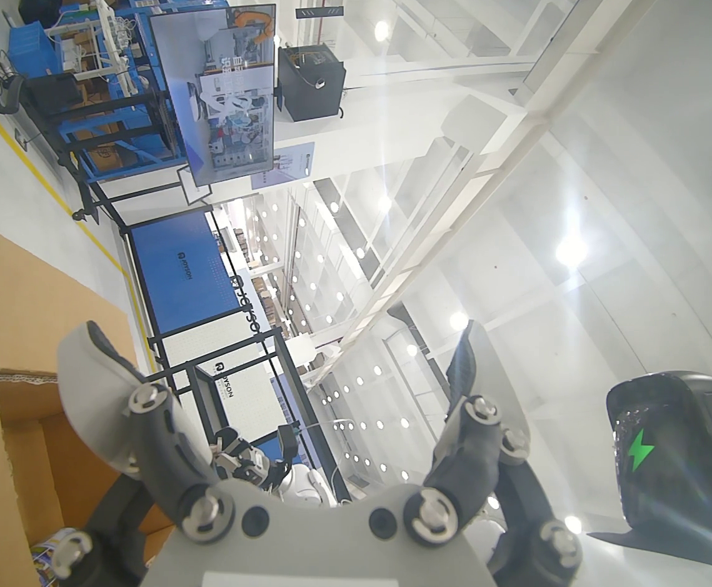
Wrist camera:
> Distance of the spot at pixel (630,434) from the lens?
It's about 1.5 feet away.
> What distance is the spot at pixel (42,47) from the camera at?
The camera is 6.3 feet from the spot at pixel (42,47).
> Which one is more in the foreground, the spot at pixel (273,381) or the spot at pixel (74,306)?
The spot at pixel (74,306) is closer.
> At what distance from the camera does the spot at pixel (73,44) appear?
Roughly 7.4 feet from the viewpoint.
> Which is the more distant of the spot at pixel (86,138) and the spot at pixel (439,294)?
That's the spot at pixel (439,294).
> What's the distance between the spot at pixel (273,381) and the spot at pixel (42,47)?
About 11.6 feet.
> need distance the spot at pixel (439,294) to the spot at pixel (86,138)
17.5 feet or so.
